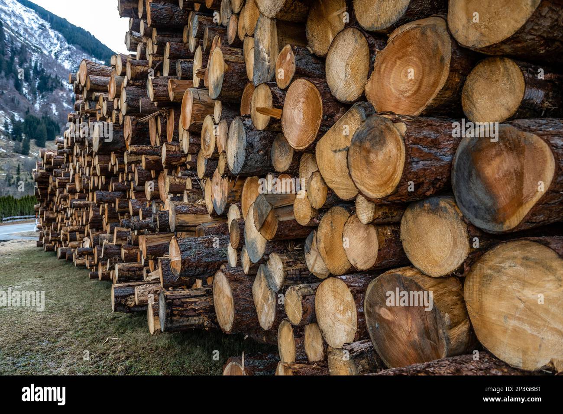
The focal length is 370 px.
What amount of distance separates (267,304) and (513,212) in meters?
1.68

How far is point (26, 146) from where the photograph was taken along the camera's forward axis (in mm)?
57906

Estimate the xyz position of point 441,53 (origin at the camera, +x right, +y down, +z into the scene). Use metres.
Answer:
(0.60, -0.58, 1.38)

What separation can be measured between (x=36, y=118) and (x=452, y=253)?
82236 mm

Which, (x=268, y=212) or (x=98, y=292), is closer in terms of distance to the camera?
(x=268, y=212)

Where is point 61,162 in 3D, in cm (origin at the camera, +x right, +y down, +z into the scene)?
(-579, -117, 966)

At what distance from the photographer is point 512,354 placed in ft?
3.89

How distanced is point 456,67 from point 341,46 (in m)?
0.66

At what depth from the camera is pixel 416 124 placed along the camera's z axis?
4.48ft

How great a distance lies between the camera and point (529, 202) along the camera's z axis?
3.60 feet

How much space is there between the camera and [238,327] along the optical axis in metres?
2.66

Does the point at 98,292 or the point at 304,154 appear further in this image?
the point at 98,292

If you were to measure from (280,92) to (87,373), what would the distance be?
2.66m

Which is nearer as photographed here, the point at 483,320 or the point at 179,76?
the point at 483,320

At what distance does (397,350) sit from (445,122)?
0.97m

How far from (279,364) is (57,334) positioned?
9.34 feet

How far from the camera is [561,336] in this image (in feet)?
3.45

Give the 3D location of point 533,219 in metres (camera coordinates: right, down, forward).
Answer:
(0.77, 0.04, 1.12)

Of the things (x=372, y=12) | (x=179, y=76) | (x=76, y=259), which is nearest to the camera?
(x=372, y=12)

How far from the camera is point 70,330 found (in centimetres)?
385

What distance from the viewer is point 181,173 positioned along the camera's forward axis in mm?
4062

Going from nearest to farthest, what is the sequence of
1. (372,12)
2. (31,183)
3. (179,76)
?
(372,12) → (179,76) → (31,183)
